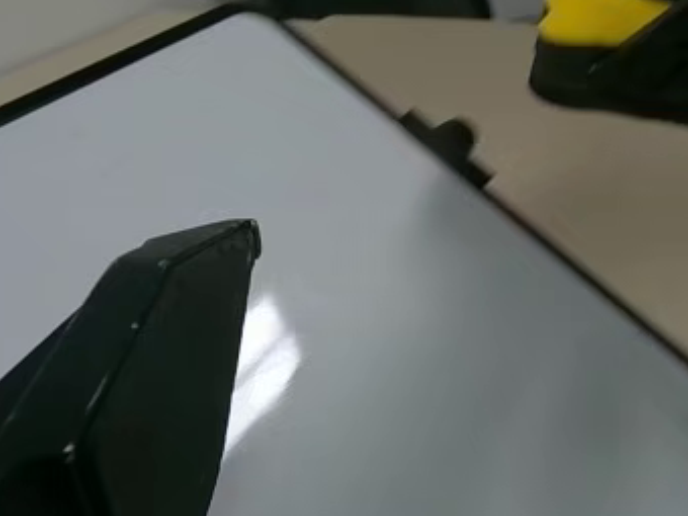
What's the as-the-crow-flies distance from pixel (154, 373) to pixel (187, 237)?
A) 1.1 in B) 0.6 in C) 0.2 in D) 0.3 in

A

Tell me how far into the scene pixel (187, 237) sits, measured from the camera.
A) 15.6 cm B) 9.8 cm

B

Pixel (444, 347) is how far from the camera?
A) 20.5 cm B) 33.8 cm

A

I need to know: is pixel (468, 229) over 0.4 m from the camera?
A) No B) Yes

A

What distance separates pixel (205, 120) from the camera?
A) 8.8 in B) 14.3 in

A

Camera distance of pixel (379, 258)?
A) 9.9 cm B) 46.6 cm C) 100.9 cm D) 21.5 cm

D

